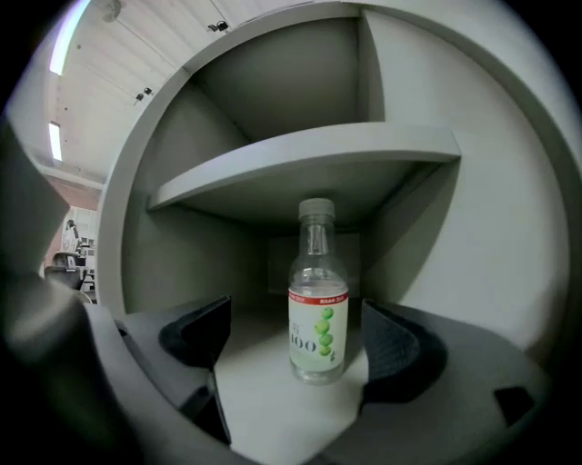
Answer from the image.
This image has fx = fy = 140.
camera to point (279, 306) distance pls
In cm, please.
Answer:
about 33.5cm
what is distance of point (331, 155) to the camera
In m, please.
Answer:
about 0.060m
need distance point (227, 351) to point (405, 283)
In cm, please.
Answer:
about 24.3cm
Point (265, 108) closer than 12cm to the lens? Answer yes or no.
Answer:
no
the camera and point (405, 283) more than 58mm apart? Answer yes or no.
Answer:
yes
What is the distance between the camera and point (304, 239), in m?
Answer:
about 0.144m
